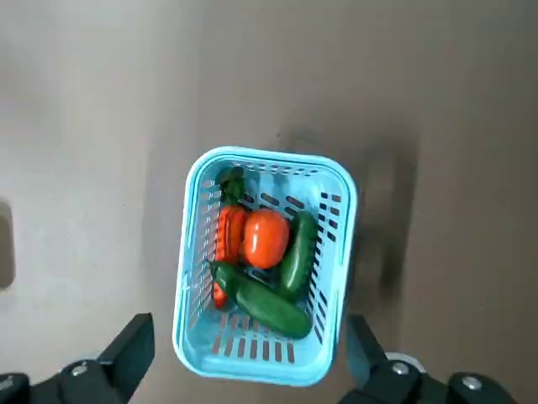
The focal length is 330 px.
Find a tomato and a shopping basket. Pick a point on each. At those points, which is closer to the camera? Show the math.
Tomato: pixel (266, 237), depth ≈ 46.1 cm
Shopping basket: pixel (336, 252), depth ≈ 39.9 cm
Compare the depths: 39.9 < 46.1
Closer to the camera: shopping basket
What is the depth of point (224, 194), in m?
0.51
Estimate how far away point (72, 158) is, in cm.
52.0
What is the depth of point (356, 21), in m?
0.51
